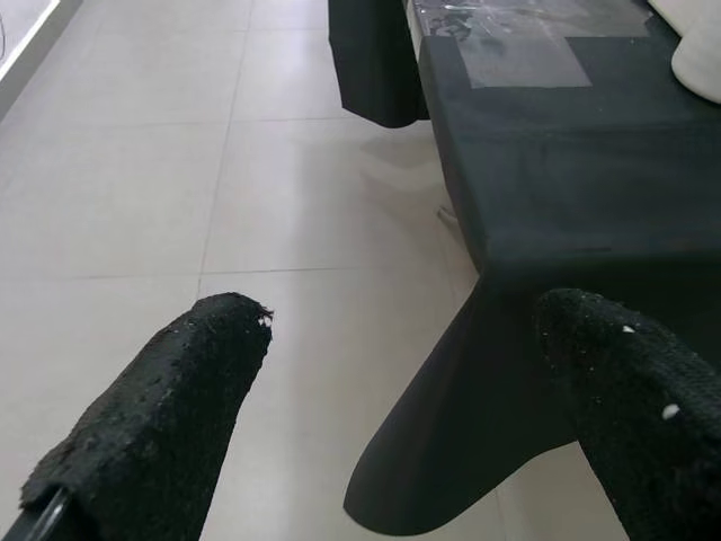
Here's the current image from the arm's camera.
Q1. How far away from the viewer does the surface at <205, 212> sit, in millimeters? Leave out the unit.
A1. 1189

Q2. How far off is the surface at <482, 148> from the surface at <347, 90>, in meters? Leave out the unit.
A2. 0.890

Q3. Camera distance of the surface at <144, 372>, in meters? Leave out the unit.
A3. 0.067

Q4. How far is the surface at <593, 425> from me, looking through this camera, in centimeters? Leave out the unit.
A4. 7.9

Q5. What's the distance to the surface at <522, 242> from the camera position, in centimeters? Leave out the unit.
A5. 15.4

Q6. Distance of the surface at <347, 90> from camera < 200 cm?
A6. Yes

